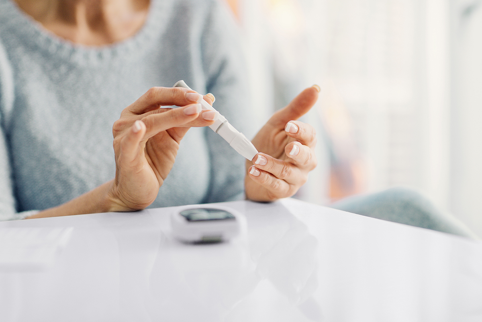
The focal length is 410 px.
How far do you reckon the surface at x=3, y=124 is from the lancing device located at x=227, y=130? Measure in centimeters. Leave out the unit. 33.5
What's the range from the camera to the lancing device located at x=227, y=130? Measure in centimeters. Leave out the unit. 38.7
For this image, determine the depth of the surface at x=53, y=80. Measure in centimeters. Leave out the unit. 56.5
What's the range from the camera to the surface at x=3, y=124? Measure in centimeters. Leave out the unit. 53.9
